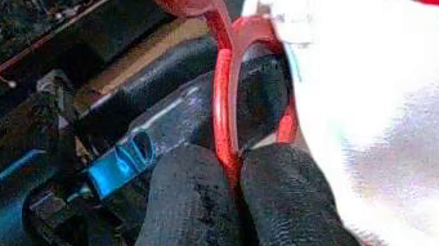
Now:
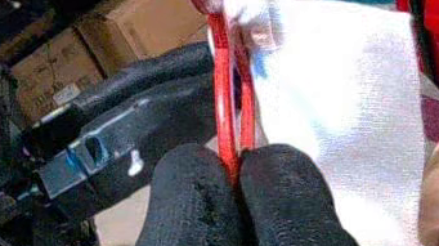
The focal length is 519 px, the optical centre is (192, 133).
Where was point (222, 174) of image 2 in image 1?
on the gripper
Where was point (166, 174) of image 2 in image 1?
on the gripper
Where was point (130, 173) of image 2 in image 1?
out of view
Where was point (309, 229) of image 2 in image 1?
on the gripper
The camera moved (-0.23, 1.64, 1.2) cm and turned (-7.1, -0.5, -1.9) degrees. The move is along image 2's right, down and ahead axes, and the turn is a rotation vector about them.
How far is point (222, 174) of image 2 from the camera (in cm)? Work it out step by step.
Match in image 1: it moves with the camera, so can't triangulate
Depth by eye ≈ 8.1 cm
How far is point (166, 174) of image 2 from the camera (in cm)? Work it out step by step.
Match in image 1: it moves with the camera, so can't triangulate
Depth by eye ≈ 8.1 cm
